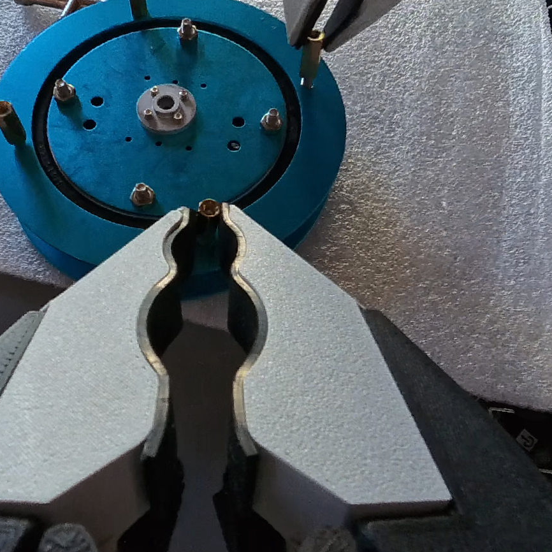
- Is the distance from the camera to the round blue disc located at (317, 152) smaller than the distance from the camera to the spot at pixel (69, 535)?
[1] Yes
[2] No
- 2
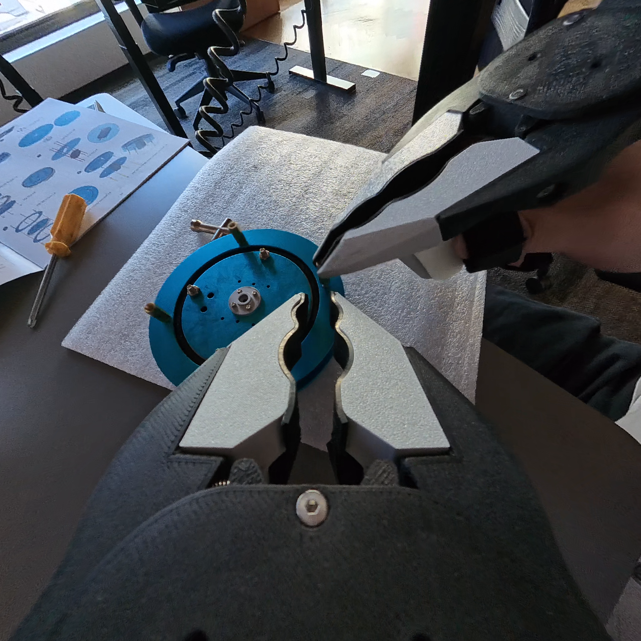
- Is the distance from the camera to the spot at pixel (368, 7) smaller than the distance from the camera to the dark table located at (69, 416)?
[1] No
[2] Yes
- 1
